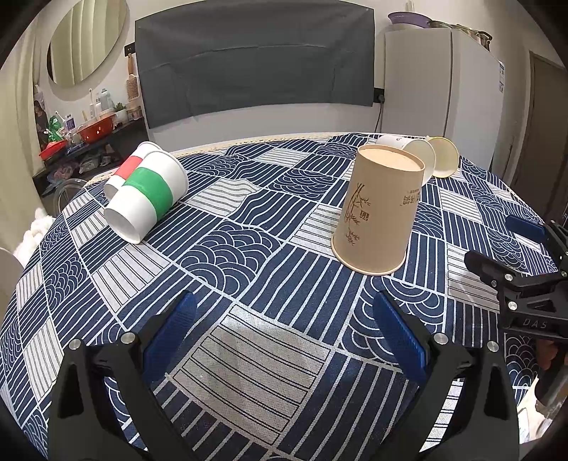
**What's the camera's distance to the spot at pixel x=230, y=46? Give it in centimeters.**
I'd say 68.3 centimeters.

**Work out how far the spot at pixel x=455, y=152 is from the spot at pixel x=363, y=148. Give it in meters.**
Estimated: 0.282 meters.

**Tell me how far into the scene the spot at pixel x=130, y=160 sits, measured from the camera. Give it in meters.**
0.234 meters.

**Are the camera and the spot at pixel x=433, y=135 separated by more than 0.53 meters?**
Yes

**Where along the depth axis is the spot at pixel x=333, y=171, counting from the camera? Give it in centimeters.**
Looks like 30.9 centimeters.

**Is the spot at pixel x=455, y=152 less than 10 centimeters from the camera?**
No

